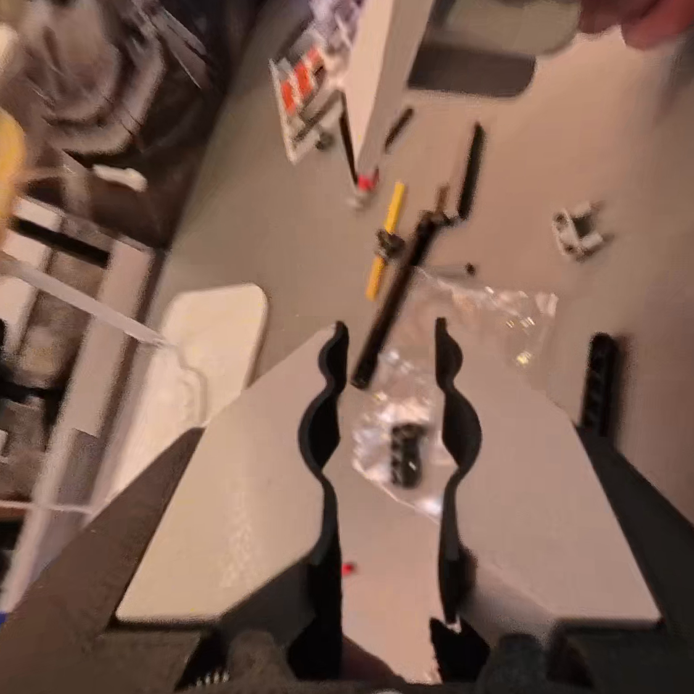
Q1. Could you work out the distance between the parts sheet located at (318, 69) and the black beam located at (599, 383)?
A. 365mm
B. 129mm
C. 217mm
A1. A

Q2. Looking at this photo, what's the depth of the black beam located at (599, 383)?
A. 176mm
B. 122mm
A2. A

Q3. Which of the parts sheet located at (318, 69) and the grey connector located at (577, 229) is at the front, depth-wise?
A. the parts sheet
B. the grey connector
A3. B

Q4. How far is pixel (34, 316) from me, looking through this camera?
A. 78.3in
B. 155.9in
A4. B

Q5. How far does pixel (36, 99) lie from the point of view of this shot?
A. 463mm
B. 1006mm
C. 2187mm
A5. A

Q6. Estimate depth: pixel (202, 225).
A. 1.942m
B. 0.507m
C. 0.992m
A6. B

